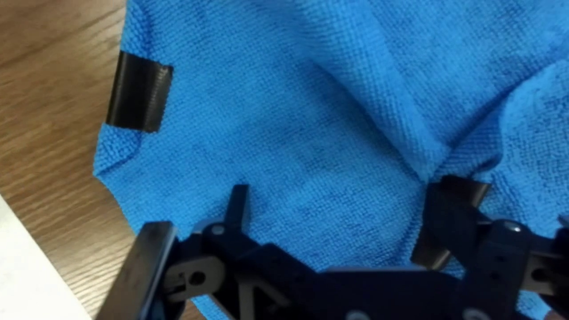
Question: Can u tell how long the black tape strip @ x=143, y=77 is
Answer in inches.
Answer: 1.2 in

Question: Range to the blue cloth in inches?
Answer: 5.9 in

